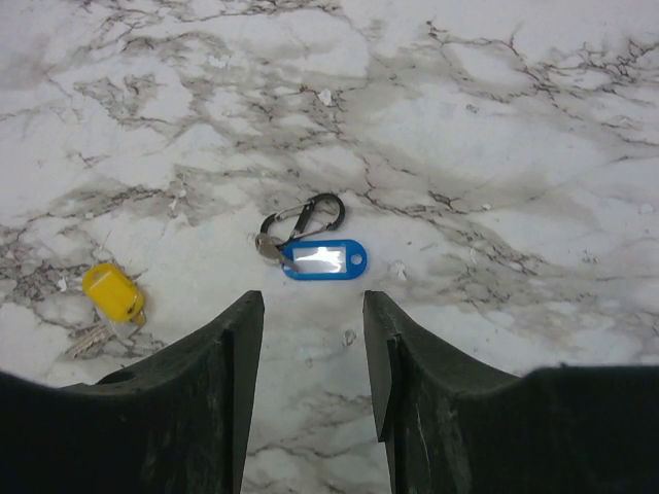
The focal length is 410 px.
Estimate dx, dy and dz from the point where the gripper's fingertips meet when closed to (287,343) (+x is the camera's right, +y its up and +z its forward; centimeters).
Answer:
(-1.7, -3.3, 7.1)

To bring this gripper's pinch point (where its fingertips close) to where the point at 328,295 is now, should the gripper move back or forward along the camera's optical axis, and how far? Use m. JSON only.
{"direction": "forward", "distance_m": 0.075}

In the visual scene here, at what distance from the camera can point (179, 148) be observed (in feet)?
0.876

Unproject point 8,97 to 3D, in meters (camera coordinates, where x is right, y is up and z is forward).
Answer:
(-0.246, 0.116, 0.305)

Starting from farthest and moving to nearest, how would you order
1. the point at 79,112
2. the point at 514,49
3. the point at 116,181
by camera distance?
1. the point at 79,112
2. the point at 116,181
3. the point at 514,49

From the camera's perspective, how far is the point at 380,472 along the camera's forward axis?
0.196 meters

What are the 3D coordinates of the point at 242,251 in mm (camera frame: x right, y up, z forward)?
(-52, -2, 239)

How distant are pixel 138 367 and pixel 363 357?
0.483ft

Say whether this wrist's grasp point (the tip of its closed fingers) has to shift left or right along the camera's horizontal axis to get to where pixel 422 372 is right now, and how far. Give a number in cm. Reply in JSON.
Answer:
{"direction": "right", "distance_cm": 2.4}

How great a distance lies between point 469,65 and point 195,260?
20.6cm

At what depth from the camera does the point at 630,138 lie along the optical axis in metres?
0.220

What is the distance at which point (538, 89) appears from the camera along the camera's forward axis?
0.237m

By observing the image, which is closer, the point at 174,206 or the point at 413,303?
the point at 413,303

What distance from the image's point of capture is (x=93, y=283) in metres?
0.243

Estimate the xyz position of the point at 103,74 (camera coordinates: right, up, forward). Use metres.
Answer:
(-0.168, 0.129, 0.296)

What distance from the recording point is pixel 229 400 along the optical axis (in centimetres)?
9.4

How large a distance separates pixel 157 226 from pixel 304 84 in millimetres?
131

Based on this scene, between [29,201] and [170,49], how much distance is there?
0.145 meters

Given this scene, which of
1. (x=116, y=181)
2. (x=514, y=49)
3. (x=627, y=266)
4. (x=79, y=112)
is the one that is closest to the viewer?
(x=627, y=266)

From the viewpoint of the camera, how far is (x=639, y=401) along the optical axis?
3.2 cm

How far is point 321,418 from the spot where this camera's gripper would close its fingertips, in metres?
0.090

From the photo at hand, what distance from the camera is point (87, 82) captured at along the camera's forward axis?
0.296m

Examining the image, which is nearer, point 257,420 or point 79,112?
point 257,420

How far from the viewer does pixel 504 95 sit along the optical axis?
0.240 m

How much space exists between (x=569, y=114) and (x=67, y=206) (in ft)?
1.050

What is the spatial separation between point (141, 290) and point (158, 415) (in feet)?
0.684

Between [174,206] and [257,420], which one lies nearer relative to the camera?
[257,420]
